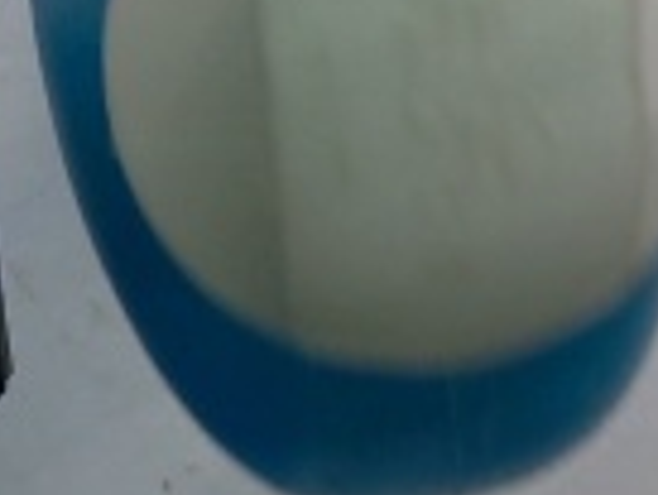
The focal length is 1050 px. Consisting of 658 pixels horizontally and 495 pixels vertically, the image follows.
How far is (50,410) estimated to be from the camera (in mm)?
259

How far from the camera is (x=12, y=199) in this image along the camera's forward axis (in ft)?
0.805

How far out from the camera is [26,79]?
0.781ft

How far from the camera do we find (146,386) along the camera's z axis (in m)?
0.259
